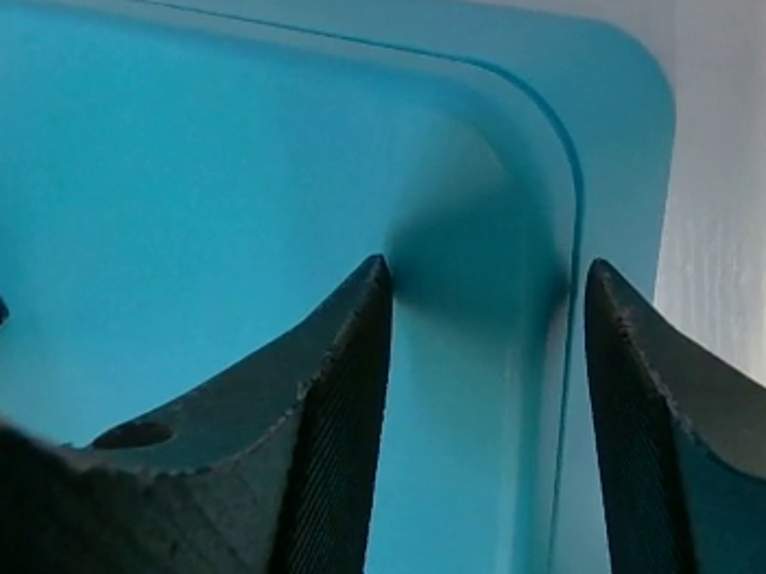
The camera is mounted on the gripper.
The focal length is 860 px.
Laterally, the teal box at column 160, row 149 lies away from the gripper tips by 6.7 centimetres left.
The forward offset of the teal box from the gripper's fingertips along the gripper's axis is 3.1 centimetres.
